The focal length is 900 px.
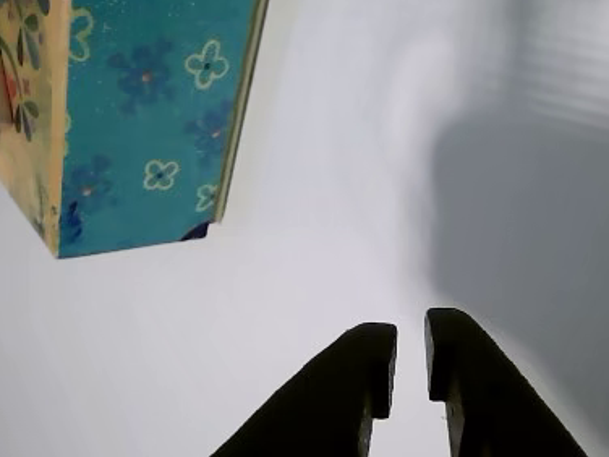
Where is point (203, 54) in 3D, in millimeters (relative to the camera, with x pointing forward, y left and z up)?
(197, 24, 40)

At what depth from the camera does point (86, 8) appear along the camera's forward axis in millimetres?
165

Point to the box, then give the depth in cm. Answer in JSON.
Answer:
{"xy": [156, 65], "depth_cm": 18.9}

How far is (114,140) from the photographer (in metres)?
0.194

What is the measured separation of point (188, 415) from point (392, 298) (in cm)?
10.3

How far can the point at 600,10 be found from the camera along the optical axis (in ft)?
0.438

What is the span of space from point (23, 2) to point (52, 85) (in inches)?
0.84

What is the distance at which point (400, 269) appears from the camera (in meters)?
0.183

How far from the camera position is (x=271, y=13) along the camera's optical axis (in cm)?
20.5

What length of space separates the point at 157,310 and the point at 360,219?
0.104 metres

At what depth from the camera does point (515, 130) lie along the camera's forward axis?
0.502ft

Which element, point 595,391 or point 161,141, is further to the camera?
point 161,141

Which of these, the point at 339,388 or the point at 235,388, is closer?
the point at 339,388

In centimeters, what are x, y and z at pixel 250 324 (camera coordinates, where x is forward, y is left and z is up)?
(23.1, 1.4, -2.5)

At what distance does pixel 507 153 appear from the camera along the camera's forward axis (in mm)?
155

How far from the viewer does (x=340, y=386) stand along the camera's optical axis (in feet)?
0.298

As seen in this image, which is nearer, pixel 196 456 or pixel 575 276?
pixel 575 276

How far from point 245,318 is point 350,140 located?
66 mm
